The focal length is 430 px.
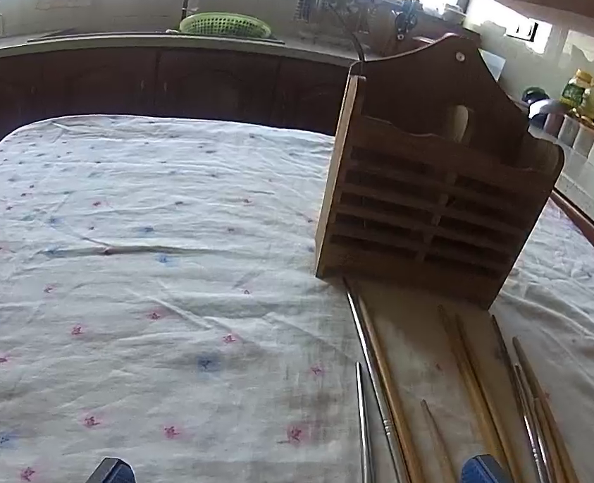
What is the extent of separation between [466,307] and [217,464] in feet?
0.779

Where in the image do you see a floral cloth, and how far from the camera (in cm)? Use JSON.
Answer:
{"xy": [82, 296], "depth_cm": 26.7}

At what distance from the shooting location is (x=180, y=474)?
17.8 centimetres

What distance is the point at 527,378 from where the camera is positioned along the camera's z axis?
0.279m

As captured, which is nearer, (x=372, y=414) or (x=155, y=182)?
(x=372, y=414)

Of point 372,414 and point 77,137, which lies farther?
point 77,137

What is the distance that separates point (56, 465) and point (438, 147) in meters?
0.285

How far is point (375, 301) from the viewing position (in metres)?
0.322

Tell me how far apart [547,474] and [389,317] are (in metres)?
0.154

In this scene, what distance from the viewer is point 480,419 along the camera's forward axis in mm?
239

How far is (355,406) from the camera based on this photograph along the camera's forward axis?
0.766 feet

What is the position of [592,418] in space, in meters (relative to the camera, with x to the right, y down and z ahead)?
(0.223, 0.118, 0.258)

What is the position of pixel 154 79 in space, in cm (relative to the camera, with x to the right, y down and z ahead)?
(-45.0, -54.6, 133.4)

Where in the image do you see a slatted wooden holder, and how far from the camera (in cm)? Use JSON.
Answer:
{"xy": [434, 197], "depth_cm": 30.1}

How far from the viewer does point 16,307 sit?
24.7cm

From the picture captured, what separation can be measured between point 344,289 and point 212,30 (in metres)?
1.419

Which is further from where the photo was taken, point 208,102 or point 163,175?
point 208,102

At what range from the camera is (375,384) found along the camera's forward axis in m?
0.249

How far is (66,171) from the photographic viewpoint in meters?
0.427
